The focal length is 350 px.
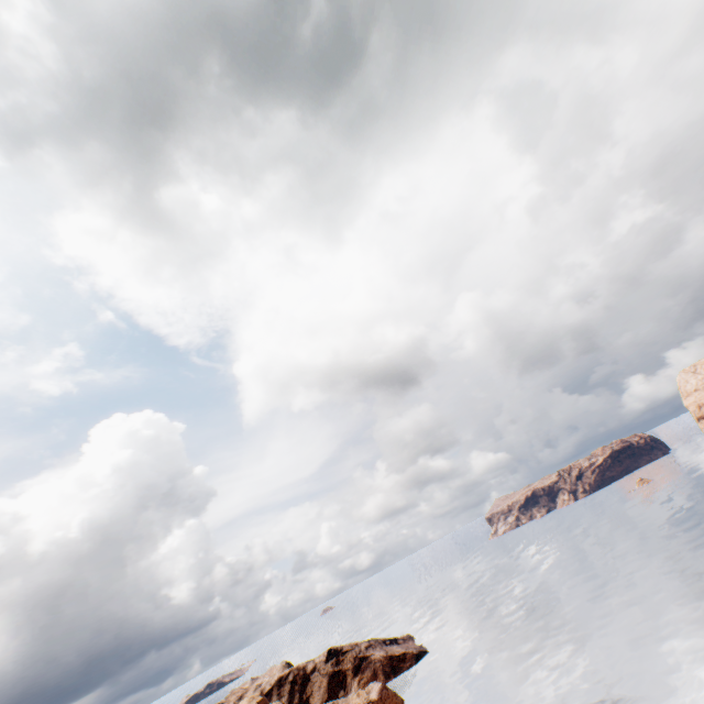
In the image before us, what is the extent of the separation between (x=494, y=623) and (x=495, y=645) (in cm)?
1213

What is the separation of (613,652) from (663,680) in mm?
9792

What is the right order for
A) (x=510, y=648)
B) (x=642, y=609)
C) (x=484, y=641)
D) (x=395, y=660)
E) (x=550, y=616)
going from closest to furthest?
(x=642, y=609)
(x=510, y=648)
(x=550, y=616)
(x=484, y=641)
(x=395, y=660)

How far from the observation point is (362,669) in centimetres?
7650

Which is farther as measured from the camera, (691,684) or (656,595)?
(656,595)

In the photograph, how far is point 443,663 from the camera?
224 ft

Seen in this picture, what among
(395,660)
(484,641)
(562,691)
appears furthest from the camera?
(395,660)

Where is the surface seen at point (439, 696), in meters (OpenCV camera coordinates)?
(14.07, 55.47, 56.62)

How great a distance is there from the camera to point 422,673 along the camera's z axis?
68688 mm

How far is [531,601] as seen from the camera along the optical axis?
7588 cm

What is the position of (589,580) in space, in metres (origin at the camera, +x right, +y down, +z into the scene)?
(47.69, 45.92, 70.81)

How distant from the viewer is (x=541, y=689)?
45.0 meters

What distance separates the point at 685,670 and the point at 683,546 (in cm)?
3811

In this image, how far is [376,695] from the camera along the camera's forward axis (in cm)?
4822

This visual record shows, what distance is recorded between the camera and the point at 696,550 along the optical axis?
59281 mm

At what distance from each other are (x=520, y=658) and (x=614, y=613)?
52.0 feet

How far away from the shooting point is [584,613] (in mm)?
58438

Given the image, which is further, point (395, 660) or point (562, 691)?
point (395, 660)

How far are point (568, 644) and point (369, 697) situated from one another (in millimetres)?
30099

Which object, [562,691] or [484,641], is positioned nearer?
[562,691]

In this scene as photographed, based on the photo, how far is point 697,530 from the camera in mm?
66688

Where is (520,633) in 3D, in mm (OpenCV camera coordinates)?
(30565, 50875, 63719)

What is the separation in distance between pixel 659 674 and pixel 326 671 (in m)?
66.3
